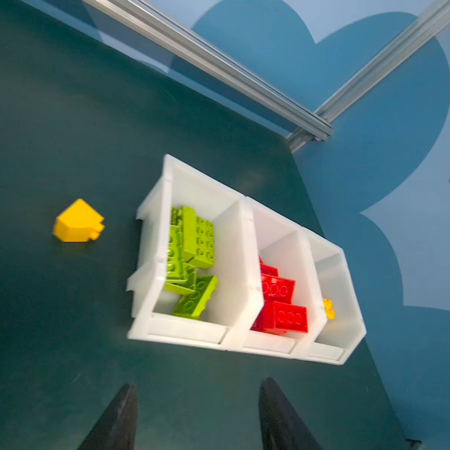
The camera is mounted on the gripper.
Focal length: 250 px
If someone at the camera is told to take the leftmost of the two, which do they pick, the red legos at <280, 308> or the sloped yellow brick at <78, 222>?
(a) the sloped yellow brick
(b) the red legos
a
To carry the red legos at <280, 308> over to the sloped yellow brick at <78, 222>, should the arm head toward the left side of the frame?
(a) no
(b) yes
b
